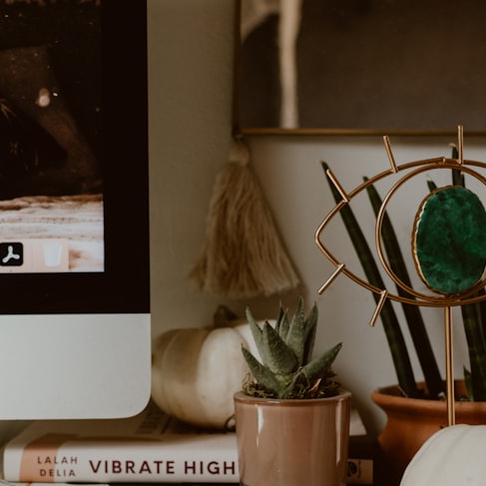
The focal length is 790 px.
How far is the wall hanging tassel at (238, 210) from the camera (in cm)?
82.9
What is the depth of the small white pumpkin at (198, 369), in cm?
71.9
